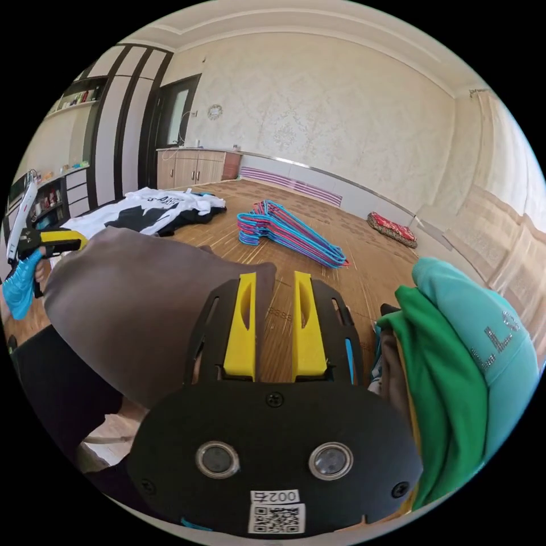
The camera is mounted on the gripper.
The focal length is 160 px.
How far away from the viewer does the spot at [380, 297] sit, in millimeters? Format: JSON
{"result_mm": 460}
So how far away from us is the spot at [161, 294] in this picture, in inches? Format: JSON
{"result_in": 9.0}
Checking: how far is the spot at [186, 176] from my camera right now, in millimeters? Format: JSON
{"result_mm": 1615}
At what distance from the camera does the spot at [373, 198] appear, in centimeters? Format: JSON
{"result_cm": 159.2}
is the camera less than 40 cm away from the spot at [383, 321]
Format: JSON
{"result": true}
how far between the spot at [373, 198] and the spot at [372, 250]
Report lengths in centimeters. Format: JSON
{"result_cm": 126.8}
